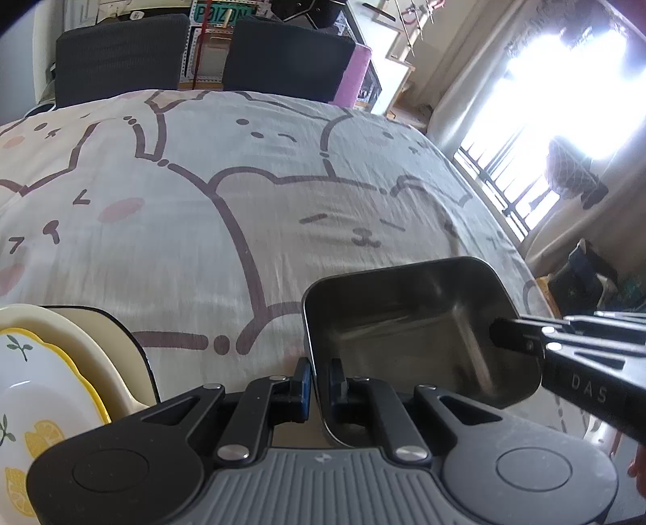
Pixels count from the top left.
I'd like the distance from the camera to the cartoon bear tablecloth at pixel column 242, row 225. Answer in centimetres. It's about 27.8 cm away.
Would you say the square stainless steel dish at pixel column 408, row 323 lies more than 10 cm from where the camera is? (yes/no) Yes.
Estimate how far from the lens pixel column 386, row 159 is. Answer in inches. The depth is 17.8 in.
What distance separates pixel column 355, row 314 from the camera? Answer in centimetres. Maybe 21.3 cm.
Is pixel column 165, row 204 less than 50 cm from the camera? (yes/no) Yes.
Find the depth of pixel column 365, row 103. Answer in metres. 2.021 m or so.
